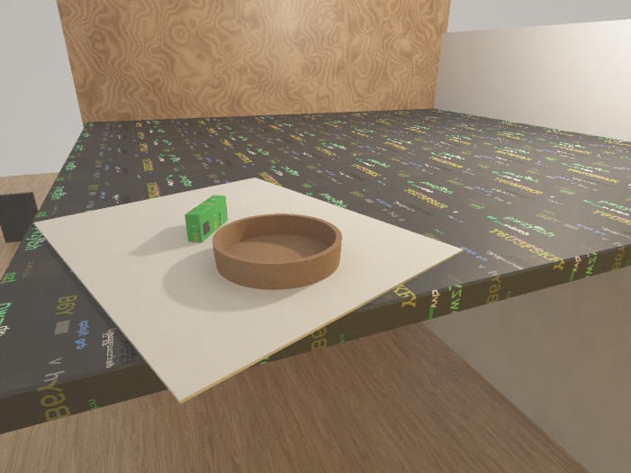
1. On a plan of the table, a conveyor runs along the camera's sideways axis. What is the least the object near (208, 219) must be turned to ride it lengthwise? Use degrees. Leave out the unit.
78
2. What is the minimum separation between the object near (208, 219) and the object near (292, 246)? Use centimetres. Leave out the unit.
3
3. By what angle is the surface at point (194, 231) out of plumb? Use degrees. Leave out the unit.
0
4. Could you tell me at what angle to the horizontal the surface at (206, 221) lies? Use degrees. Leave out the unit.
90
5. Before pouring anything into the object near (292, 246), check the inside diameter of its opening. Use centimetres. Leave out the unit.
10
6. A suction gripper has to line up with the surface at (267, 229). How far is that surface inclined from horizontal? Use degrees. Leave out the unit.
87
